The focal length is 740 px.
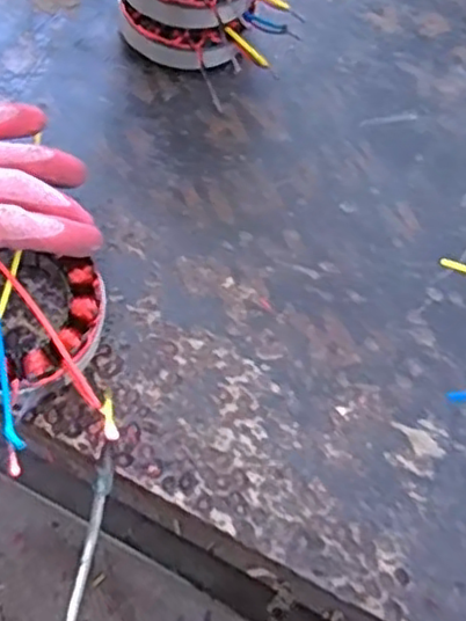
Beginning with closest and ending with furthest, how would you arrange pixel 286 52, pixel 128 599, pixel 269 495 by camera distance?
pixel 269 495 → pixel 286 52 → pixel 128 599

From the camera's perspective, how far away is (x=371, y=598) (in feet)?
1.17

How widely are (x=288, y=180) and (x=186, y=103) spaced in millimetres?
78

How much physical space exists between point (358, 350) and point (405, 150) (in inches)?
5.29

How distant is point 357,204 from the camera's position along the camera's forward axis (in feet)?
1.43

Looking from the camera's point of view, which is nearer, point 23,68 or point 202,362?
point 202,362

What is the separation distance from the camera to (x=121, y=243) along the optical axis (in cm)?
40.2

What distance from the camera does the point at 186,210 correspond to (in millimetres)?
416

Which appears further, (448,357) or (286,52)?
(286,52)

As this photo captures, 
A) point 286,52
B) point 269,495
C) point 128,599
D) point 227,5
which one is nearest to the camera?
point 269,495

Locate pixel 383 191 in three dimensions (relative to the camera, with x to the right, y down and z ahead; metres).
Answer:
(0.087, -0.071, 0.442)

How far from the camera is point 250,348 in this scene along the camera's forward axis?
1.284 feet

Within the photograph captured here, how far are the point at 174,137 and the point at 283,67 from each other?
0.09m

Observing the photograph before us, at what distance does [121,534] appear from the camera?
73.6 centimetres

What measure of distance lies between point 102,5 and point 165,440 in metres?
0.28

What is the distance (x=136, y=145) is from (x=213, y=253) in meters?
0.08

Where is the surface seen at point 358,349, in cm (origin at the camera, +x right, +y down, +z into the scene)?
(6.2, 1.6, 40.1)

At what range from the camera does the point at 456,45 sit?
1.628 feet

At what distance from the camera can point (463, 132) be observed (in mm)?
466

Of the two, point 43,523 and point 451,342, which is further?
point 43,523

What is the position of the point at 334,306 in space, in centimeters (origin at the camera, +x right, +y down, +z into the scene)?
(5.2, -0.5, 40.9)

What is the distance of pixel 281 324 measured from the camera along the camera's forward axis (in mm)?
400

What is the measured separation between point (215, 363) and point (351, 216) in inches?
4.70
